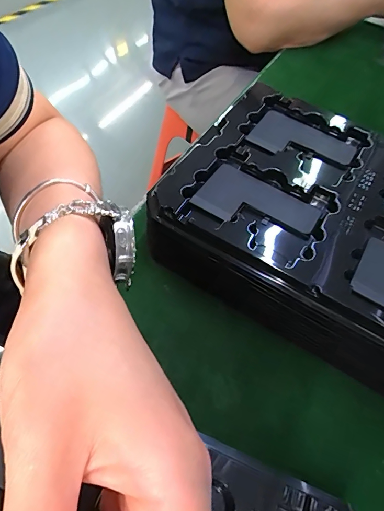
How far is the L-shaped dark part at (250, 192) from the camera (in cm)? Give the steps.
Edges: (205, 182), (309, 233)
True size ≈ 9.6 cm
Apparent size = √((309 - 205)² + (233 - 182)²) = 116 px
Focal length ≈ 370 px
Distance from the camera = focal length · true size / apparent size = 370 · 9.6 / 116 = 30.6 cm
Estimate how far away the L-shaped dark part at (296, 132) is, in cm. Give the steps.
Edges: (256, 124), (349, 164)
True size ≈ 9.7 cm
Apparent size = √((349 - 256)² + (164 - 124)²) = 101 px
Distance from the camera = focal length · true size / apparent size = 370 · 9.7 / 101 = 35.5 cm
